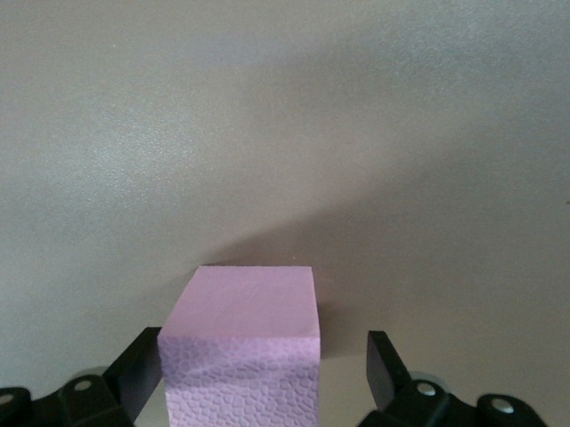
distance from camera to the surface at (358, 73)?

154 millimetres

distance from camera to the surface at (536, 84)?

153 millimetres

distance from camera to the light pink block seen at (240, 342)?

126 millimetres

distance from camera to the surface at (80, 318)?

195 millimetres

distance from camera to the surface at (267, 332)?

127 millimetres

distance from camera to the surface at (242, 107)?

159 millimetres

